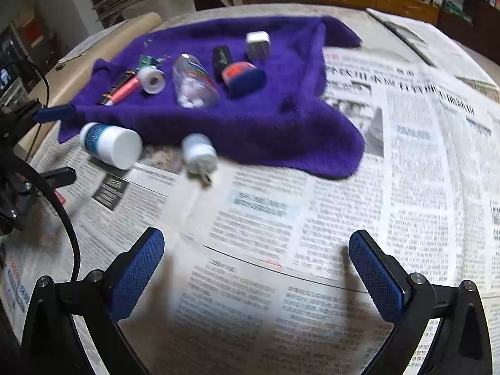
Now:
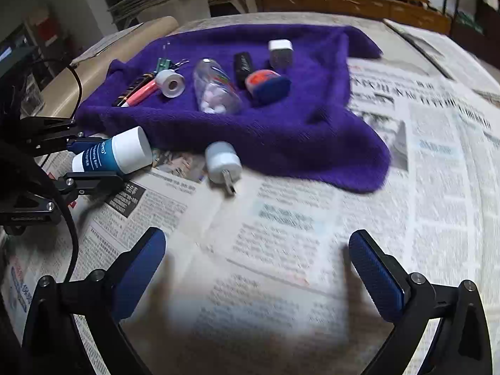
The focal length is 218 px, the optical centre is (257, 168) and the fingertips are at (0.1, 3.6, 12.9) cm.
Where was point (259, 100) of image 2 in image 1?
[234, 92]
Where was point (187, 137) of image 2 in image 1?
[168, 131]
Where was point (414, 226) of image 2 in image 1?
[389, 211]
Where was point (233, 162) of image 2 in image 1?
[209, 153]
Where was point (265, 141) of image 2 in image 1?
[239, 131]
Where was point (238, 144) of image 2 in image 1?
[214, 136]
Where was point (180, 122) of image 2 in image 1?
[160, 117]
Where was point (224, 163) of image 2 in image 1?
[200, 154]
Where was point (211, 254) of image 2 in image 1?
[191, 241]
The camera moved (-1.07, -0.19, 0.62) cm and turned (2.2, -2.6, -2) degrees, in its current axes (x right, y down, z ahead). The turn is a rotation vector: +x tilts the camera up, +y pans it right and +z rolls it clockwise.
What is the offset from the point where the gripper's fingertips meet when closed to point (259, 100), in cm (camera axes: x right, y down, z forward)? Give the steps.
In image 1: (234, 92)
Lens distortion: small
Without the rotation = (234, 92) rotated by (-2.2, 2.6, 2) degrees = (247, 101)
Parallax in x = 247 - 259 = -12 px
Pixels from centre = 247 - 257 = -10 px
Depth = (focal length × move right - pixels from centre × move ahead) / parallax = (218 × (-1.07) - (-10) × 0.62) / (-12) = (-233.26 - (-6.2)) / (-12) = -227.06 / (-12) = 18.9 cm
Right of the camera ≈ 0.2 cm
Down from the camera ≈ -6.1 cm
From the fingertips = (right, down, depth) - fingertips = (0.2, -6.1, 18.9) - (0.1, 3.6, 12.9) = (0.1, -9.7, 6.0) cm
If I closed now, would that point be between the fingertips? no
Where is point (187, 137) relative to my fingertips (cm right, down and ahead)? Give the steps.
In image 1: (168, 131)
Lens distortion: small
Without the rotation = (168, 131) rotated by (-2.2, 2.6, 2) degrees = (181, 137)
Parallax in x = 181 - 187 = -6 px, too small to triangulate
Depth by eye ≈ 16.3 cm
Right of the camera ≈ -5.4 cm
Down from the camera ≈ -2.4 cm
From the fingertips = (right, down, depth) - fingertips = (-5.4, -2.4, 16.3) - (0.1, 3.6, 12.9) = (-5.5, -6.0, 3.4) cm
If I closed now, would that point be between the fingertips? no
